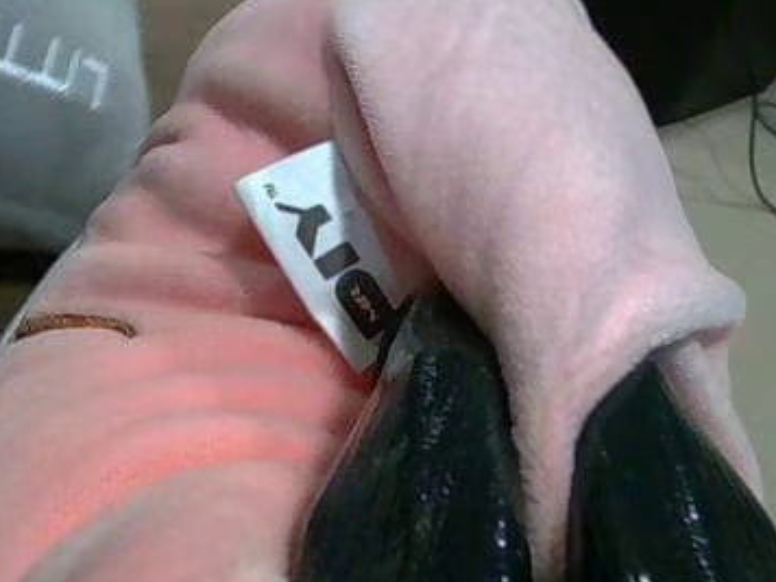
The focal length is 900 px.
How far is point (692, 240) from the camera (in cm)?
9.1
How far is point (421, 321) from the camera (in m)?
0.085
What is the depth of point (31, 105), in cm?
35.6
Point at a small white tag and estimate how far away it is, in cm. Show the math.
Pixel: (304, 208)
Edges: (292, 280), (375, 237)
Size in pixels = √((375 - 292)² + (280 - 237)²) = 93 px
Physical size ≈ 1.1 cm
Depth = focal length × physical size / size in pixels = 900 × 1.1 / 93 = 10.6 cm
